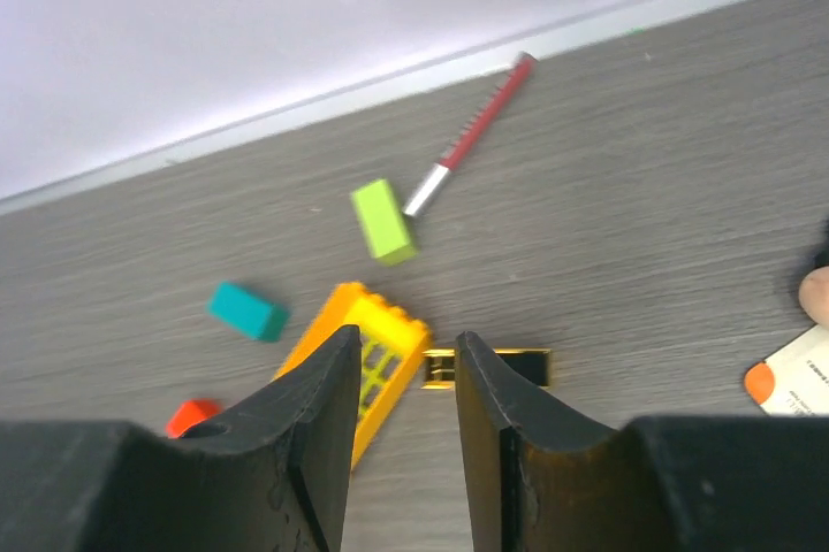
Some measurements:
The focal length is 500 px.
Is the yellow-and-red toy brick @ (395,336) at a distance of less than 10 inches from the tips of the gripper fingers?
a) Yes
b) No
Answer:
a
